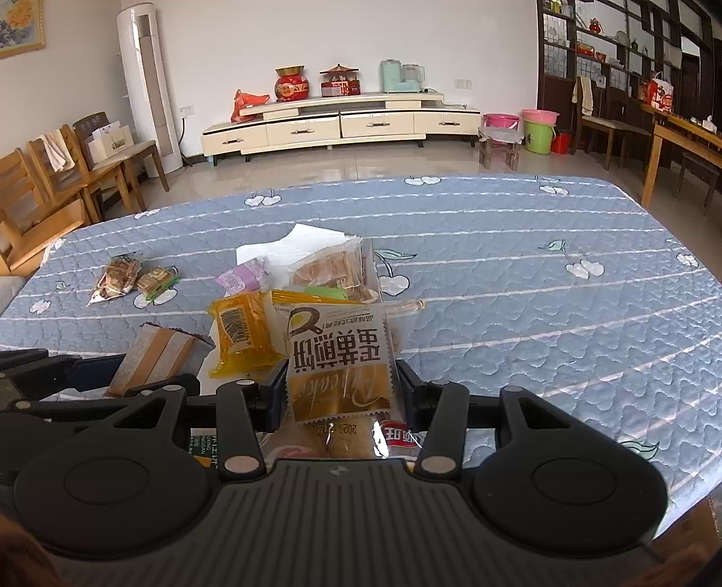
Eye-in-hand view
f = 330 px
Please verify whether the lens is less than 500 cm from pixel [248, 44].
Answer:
yes
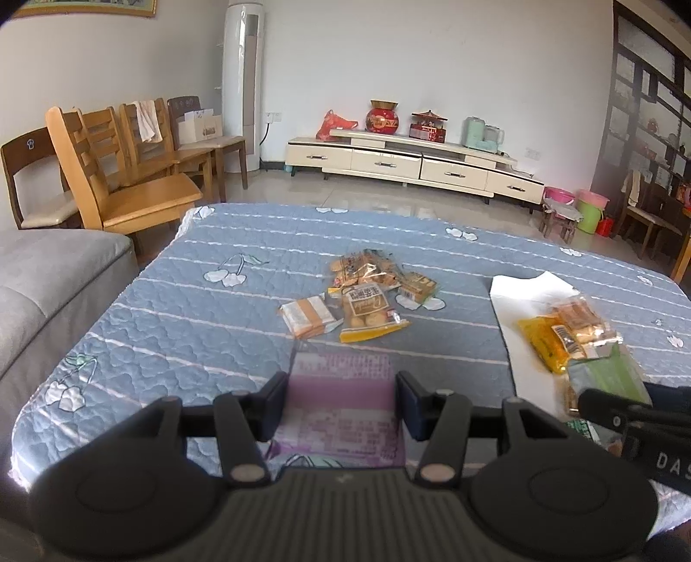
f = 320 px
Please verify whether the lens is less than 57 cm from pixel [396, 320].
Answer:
yes
